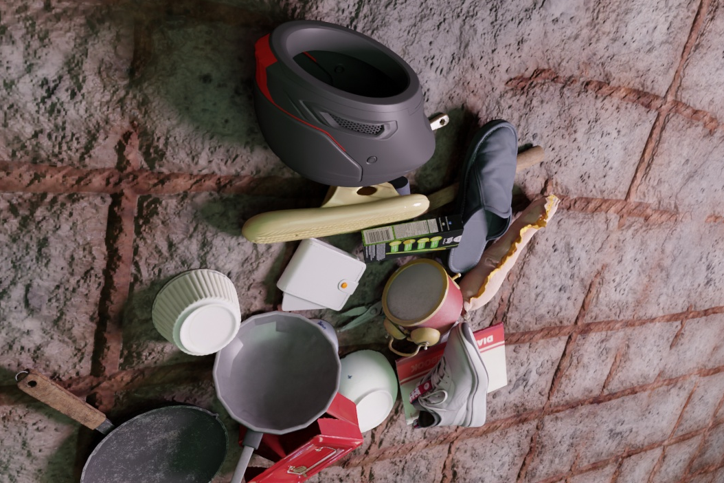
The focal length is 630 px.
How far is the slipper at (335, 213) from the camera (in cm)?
87.7
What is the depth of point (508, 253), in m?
1.060
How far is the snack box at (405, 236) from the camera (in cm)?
94.8
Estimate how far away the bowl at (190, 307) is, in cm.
84.5
